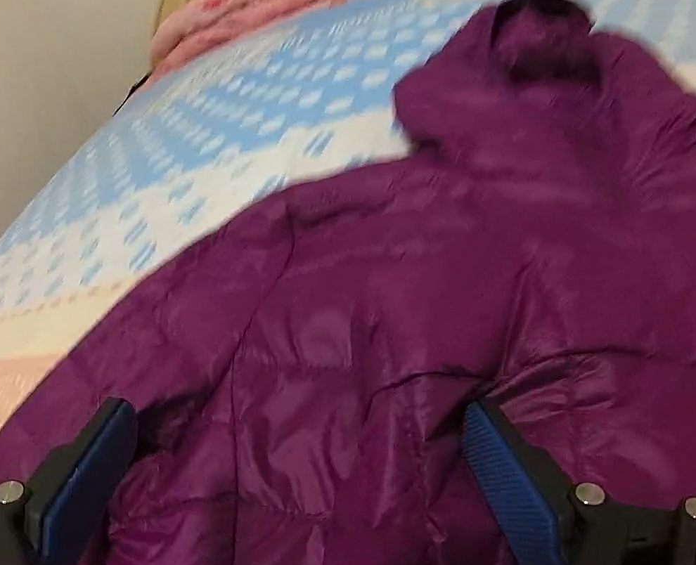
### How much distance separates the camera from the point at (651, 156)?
~18.3 cm.

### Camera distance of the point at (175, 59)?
~106.3 cm.

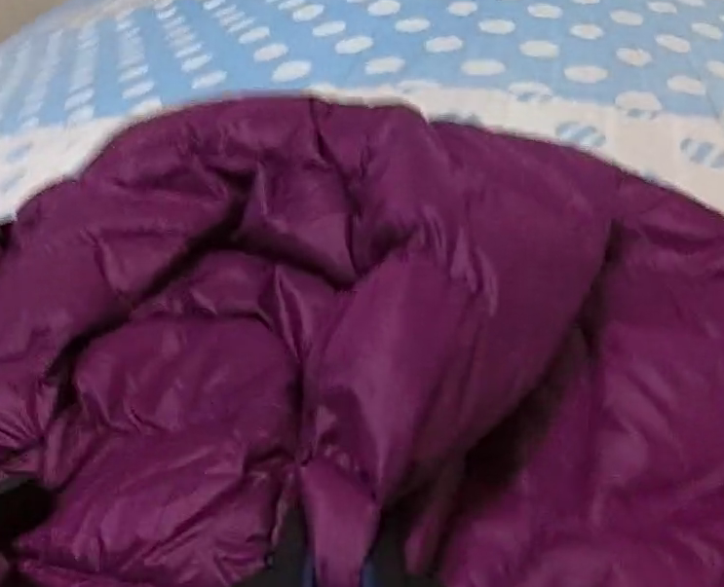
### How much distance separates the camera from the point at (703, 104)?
~32.4 cm.

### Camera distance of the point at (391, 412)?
~12.3 cm.

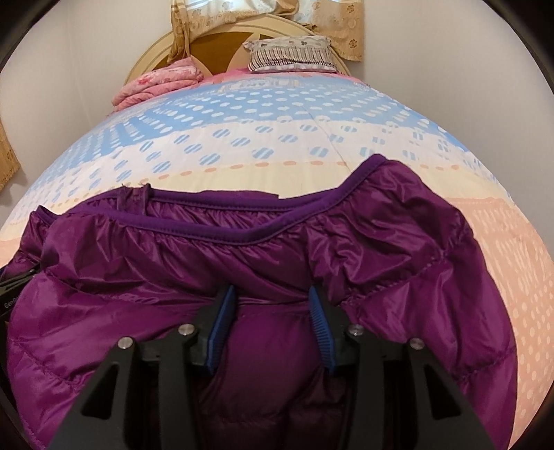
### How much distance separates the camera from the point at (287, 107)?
~39.8 cm.

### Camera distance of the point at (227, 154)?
~26.0 cm.

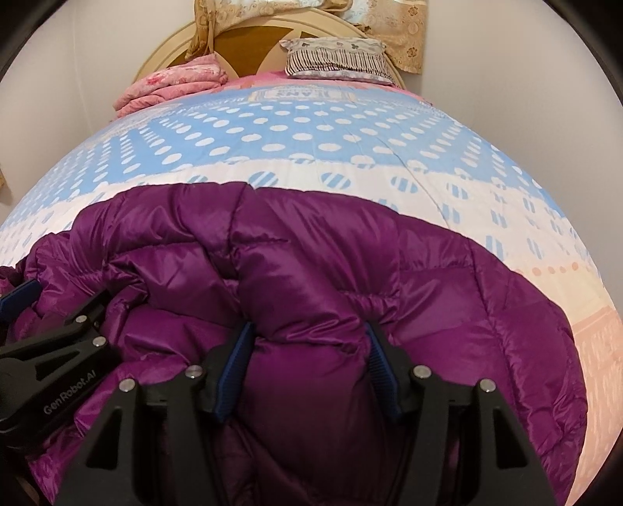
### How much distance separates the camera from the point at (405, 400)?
~6.3 cm.

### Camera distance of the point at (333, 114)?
~39.1 cm.

